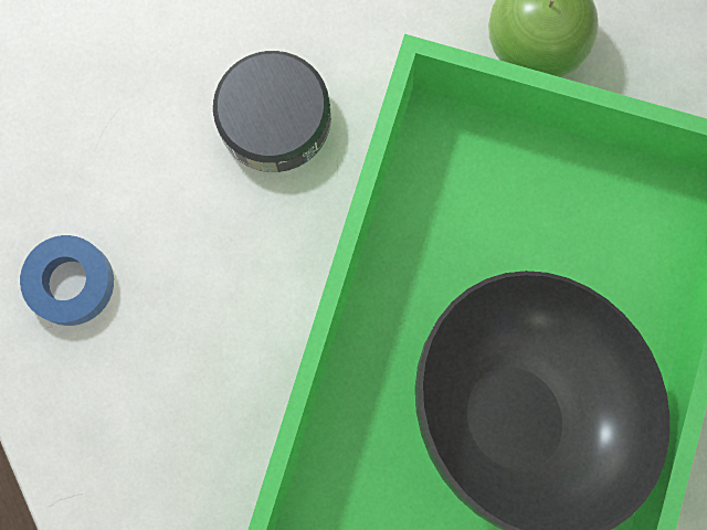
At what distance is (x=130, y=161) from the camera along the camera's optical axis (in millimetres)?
851

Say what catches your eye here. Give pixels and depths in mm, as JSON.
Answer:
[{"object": "can", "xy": [272, 110], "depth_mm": 819}, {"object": "bowl", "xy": [541, 404], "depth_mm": 763}]

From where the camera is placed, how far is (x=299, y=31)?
867mm

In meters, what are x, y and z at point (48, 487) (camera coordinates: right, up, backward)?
(-0.217, -0.158, -0.809)

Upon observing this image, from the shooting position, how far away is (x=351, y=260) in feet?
2.51

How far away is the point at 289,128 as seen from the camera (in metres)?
0.82

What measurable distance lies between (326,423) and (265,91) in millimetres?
243

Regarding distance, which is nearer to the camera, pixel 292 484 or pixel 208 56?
pixel 292 484

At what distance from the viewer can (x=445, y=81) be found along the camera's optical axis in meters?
0.82

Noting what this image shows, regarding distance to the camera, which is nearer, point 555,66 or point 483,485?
point 483,485

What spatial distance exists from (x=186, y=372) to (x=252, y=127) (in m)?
0.18

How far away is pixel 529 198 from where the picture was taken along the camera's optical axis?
83.6 cm

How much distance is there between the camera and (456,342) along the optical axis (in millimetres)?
747

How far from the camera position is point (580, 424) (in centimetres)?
76.5

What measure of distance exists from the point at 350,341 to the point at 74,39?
31.5 cm

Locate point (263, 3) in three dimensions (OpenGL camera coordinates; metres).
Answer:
(-0.069, 0.200, -0.872)

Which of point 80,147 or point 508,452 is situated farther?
point 80,147

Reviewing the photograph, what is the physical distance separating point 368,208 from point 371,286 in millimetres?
75
